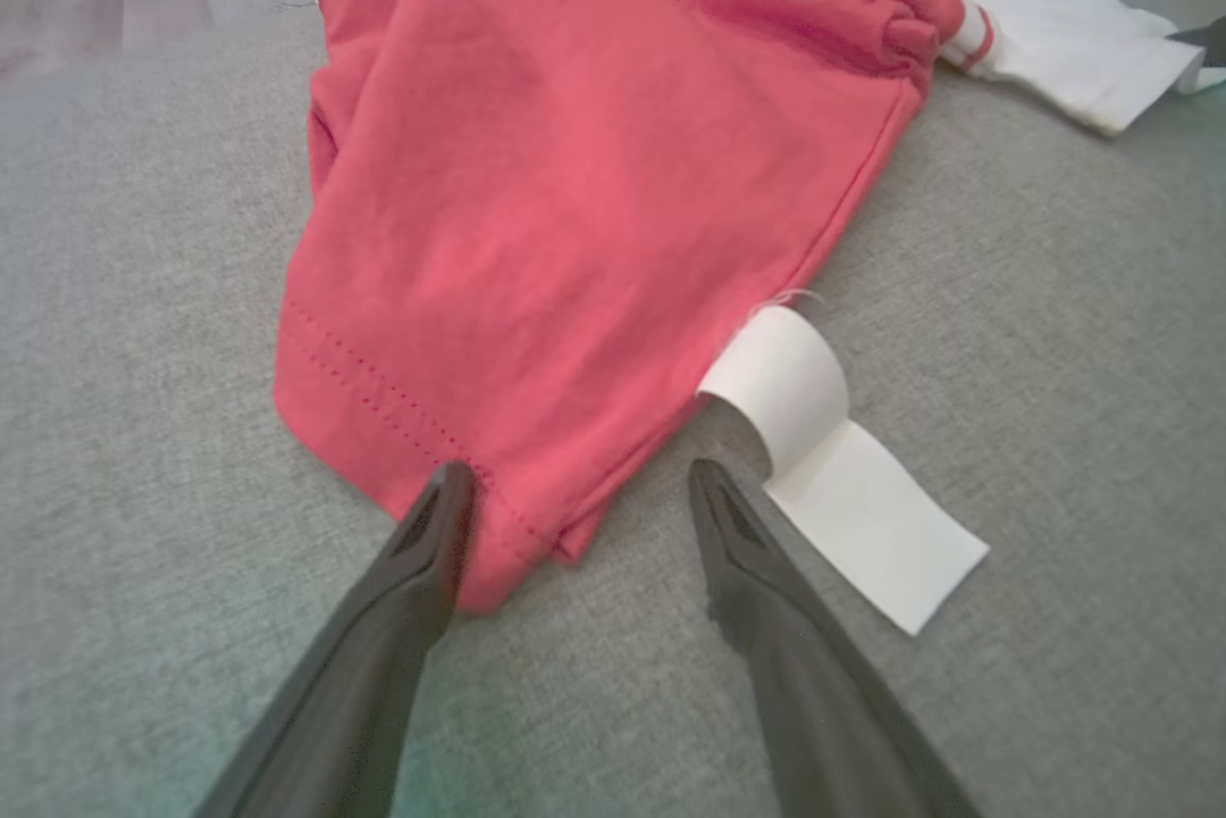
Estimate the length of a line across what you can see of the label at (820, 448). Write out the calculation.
True size ≈ 5.8 cm
Edge pixels: (735, 340), (942, 603)
Size in the image = sqrt((942 - 735)^2 + (603 - 340)^2) = 335 px
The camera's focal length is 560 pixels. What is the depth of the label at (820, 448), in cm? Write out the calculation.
Depth = focal length * true size / size in the image = 560 * 5.8 / 335 = 9.7 cm
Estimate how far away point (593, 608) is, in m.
0.093
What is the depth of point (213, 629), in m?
0.090
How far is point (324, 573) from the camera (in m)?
0.095
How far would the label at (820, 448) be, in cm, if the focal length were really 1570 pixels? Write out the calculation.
Depth = focal length * true size / size in the image = 1570 * 5.8 / 335 = 27.2 cm
